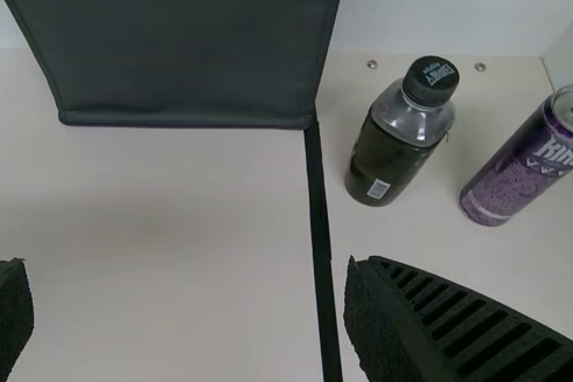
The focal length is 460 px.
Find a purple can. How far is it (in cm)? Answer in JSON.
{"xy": [531, 159], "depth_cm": 39.4}
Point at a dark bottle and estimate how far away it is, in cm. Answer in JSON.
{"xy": [400, 137], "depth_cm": 39.4}
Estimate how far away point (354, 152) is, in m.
0.46
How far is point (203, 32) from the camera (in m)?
0.43
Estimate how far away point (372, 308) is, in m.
0.10
